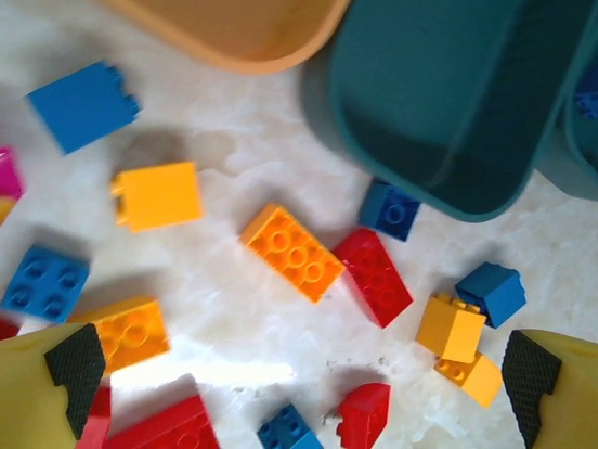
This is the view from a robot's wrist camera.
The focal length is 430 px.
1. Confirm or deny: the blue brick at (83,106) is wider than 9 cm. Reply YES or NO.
NO
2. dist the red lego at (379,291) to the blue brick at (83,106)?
8.4 in
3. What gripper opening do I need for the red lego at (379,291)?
1.3 in
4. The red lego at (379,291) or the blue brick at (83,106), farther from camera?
The red lego
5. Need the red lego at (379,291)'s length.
2.6 in
